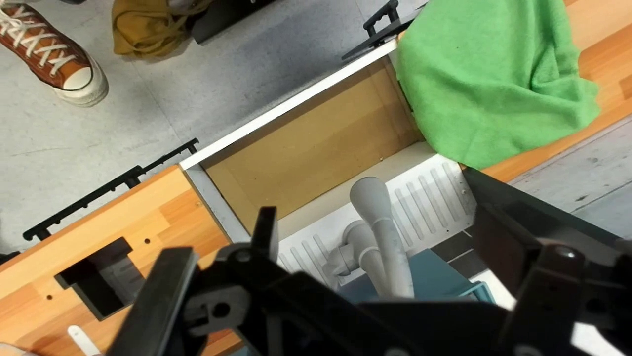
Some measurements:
**checking depth order, the spout at pixel (x=373, y=200) or pixel (x=389, y=33) nearer the camera?**
Looking at the spout at pixel (x=373, y=200) and pixel (x=389, y=33), the camera sits closer to the spout at pixel (x=373, y=200).

**Can you tell how far pixel (x=539, y=161) is from the camera (centimeters)? A rough figure will do.**
In camera coordinates, pixel (x=539, y=161) has a depth of 50cm.

**distance from pixel (x=571, y=132) to the spout at pixel (x=373, y=200) (centimeters)? A rough figure will do.**
Straight-line distance, pixel (x=571, y=132) to the spout at pixel (x=373, y=200): 31cm.

**Compute the depth of pixel (x=322, y=165) in camera coordinates. [centimeters] A rough figure will do.**
The estimated depth of pixel (x=322, y=165) from the camera is 59cm.

